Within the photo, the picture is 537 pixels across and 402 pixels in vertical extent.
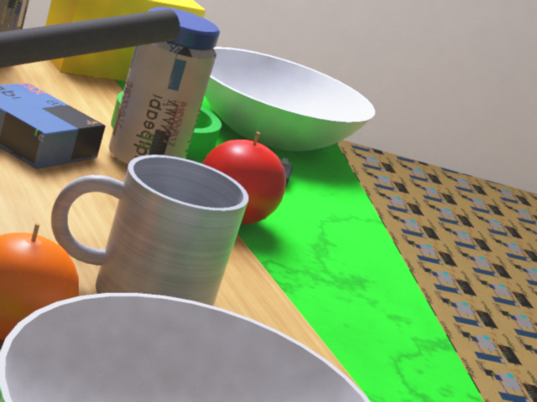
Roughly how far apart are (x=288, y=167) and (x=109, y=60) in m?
0.221

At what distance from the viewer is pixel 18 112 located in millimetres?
833

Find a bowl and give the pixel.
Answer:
(285, 94)

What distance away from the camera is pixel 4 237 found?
23.13 inches

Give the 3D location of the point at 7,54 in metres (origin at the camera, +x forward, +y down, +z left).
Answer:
(0.678, -0.089, 0.158)

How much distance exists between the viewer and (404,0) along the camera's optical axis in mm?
4069

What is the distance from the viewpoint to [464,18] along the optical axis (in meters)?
4.106

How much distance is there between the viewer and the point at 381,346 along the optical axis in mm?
730

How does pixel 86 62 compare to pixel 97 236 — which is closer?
pixel 97 236

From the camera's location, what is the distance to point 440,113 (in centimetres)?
424.2

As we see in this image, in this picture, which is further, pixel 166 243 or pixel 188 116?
pixel 188 116

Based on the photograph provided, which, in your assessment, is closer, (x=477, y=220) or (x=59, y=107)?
(x=59, y=107)

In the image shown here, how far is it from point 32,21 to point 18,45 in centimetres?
345.9

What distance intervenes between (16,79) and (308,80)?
302mm

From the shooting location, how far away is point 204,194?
0.702 metres

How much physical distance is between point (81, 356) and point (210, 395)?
0.071m

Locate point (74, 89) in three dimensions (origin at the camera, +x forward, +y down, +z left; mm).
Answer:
(1015, -102, 176)

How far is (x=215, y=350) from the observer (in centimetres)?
59.1

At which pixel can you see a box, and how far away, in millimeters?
[45,128], 820 millimeters
